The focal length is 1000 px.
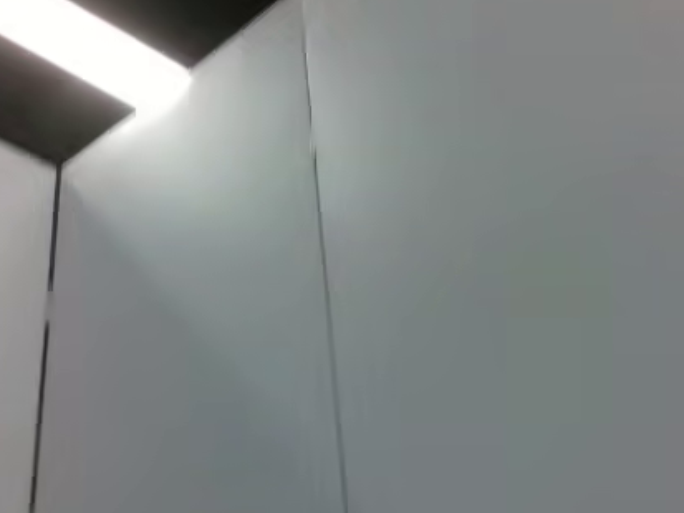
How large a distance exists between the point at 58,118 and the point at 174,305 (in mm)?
2164

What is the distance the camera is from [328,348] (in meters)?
0.821

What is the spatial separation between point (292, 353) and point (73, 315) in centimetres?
36.6

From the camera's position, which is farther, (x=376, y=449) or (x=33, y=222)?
(x=33, y=222)

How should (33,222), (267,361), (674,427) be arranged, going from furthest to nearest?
(33,222) > (267,361) > (674,427)

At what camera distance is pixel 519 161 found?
74.1cm

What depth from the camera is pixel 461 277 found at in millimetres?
745

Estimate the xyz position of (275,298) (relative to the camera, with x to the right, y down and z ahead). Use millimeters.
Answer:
(-58, 37, 891)

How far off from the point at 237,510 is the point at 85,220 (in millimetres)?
472

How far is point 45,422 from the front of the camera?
3.540ft

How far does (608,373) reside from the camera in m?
0.630

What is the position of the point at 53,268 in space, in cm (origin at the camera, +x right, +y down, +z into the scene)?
(-33.1, 1.5, 118.8)

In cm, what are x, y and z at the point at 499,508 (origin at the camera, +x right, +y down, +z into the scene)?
(10.4, 16.7, 65.3)

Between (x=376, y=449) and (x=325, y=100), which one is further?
(x=325, y=100)

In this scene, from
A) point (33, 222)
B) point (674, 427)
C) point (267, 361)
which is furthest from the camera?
point (33, 222)

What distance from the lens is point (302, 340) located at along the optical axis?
33.35 inches

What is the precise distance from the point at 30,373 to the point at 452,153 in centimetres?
55.2

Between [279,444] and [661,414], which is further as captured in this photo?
[279,444]

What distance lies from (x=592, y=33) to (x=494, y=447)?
1.015ft

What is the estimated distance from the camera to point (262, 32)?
1045 mm

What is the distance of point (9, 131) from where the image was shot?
305.9 cm

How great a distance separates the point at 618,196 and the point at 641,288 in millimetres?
72

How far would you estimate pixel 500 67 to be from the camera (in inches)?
30.95
